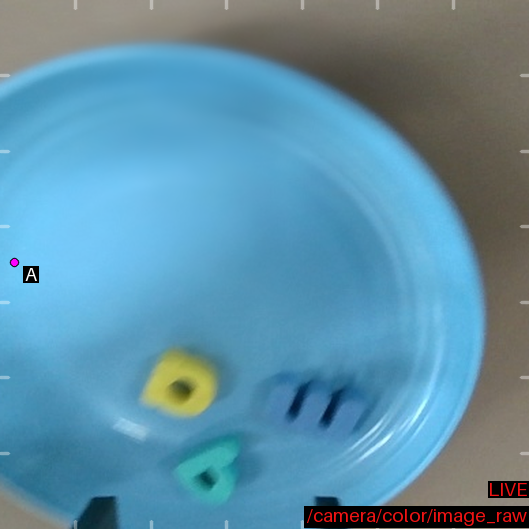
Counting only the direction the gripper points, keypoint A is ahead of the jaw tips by 2.4 centimetres.
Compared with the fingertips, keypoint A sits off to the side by 7.0 centimetres left.
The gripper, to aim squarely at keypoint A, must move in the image up.
